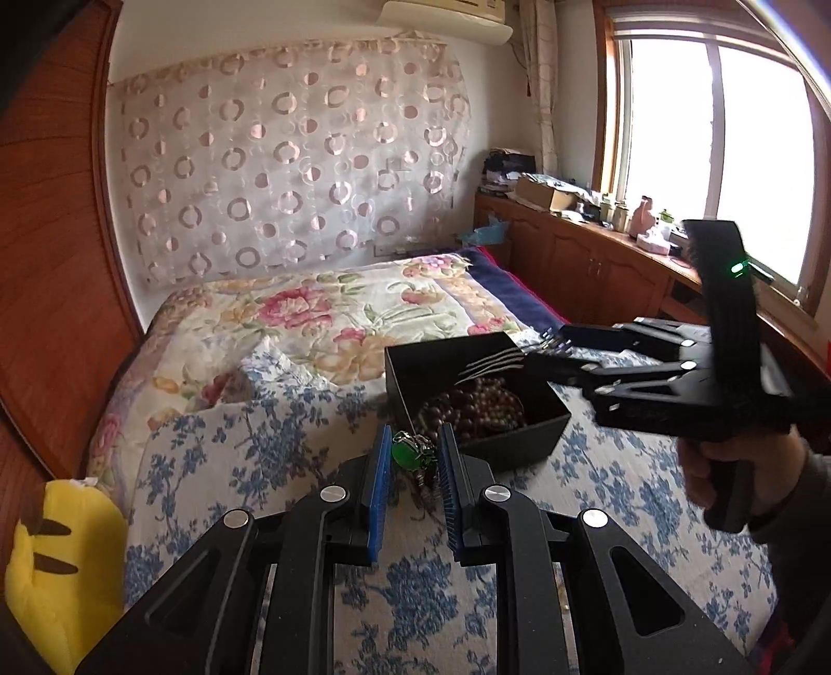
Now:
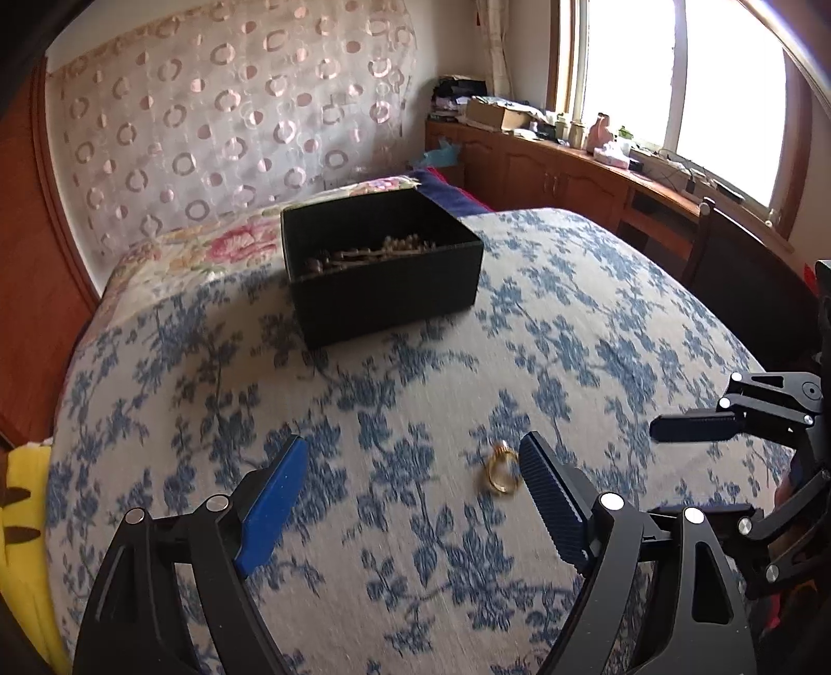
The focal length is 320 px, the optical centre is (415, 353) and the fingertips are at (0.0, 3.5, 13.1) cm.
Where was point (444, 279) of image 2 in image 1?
[534, 441]
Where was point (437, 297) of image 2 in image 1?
[525, 452]
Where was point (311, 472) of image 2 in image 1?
[429, 598]
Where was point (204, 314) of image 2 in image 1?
[303, 432]
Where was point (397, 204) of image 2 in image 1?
[488, 348]
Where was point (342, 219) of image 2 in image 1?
[440, 360]
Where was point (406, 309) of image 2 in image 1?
[500, 462]
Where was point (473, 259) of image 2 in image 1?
[560, 427]
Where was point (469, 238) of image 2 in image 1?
[560, 411]
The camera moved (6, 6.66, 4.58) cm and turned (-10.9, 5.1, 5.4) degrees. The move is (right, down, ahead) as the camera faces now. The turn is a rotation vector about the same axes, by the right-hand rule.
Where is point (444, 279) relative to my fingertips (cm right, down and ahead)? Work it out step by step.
In image 1: (534, 441)
Lens distortion: too large to triangulate
Depth ≈ 20.8 cm
Right of the camera = (x - centre x) × depth / focal length = (444 - 415) × 20.8 / 320 = 1.9 cm
Down from the camera = (y - centre y) × depth / focal length = (279 - 353) × 20.8 / 320 = -4.8 cm
Offset = (right, down, depth) - fingertips = (1.9, -4.8, 20.8) - (0.0, 3.5, 13.1) = (1.9, -8.3, 7.7) cm
Between the fingers? no
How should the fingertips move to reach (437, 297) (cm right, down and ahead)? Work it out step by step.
In image 1: (525, 452)
Lens distortion: too large to triangulate
Depth ≈ 21.8 cm
Right of the camera = (x - centre x) × depth / focal length = (437 - 415) × 21.8 / 320 = 1.5 cm
Down from the camera = (y - centre y) × depth / focal length = (297 - 353) × 21.8 / 320 = -3.8 cm
Offset = (right, down, depth) - fingertips = (1.5, -3.8, 21.8) - (0.0, 3.5, 13.1) = (1.5, -7.3, 8.7) cm
Between the fingers? no
